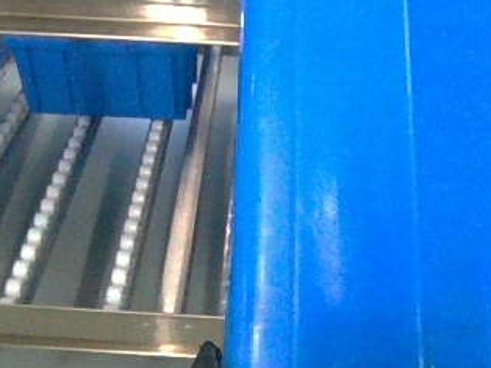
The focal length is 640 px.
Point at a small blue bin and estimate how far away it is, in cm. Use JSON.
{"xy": [71, 77], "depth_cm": 108.9}
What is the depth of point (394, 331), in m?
0.07
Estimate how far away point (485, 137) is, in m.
0.25
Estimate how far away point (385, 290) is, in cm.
7.0
